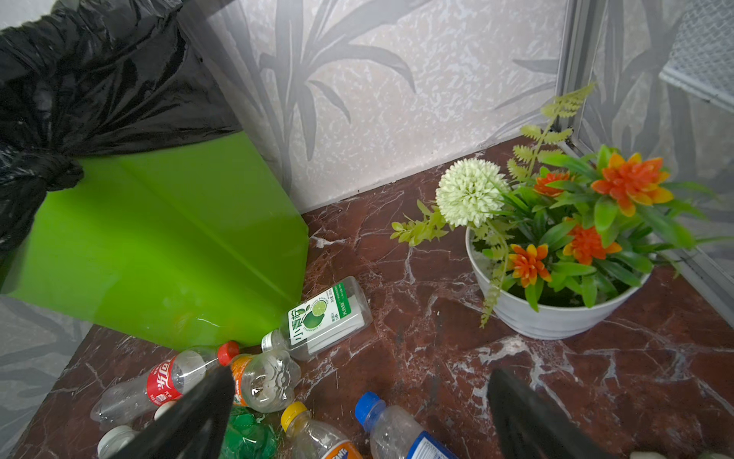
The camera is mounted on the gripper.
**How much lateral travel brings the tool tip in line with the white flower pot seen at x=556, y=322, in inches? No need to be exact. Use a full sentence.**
The arm's lateral step to align the jaws with the white flower pot seen at x=556, y=322 is 6 in to the right.

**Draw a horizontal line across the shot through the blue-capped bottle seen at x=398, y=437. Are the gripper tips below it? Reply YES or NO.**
NO.

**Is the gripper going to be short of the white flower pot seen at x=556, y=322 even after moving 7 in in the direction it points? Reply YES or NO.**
NO

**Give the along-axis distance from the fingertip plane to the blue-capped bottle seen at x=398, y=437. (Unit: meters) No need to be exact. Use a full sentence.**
The gripper's remaining advance to be level with the blue-capped bottle seen at x=398, y=437 is 0.07 m.

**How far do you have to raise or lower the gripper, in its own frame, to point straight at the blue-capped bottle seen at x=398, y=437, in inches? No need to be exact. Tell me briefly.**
You'd move 7 in down.

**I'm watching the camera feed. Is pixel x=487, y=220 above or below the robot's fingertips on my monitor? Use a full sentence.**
In the 2D image, pixel x=487, y=220 is above the robot's fingertips.

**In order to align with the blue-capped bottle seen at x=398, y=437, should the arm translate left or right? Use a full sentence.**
Aligning the TCP with the blue-capped bottle seen at x=398, y=437 requires a shift to the right.

